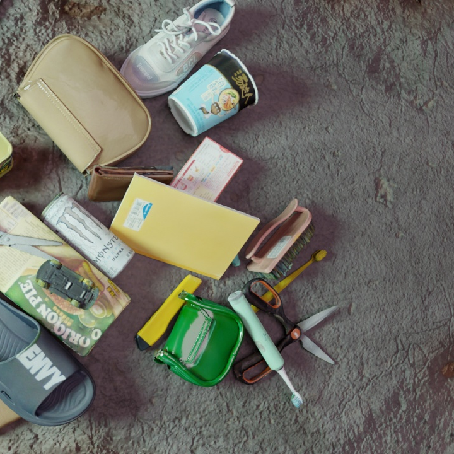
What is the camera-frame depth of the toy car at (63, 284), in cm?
81.6
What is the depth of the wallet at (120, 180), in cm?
89.3
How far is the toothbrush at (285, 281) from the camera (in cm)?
100.1
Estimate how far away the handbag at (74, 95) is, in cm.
89.3
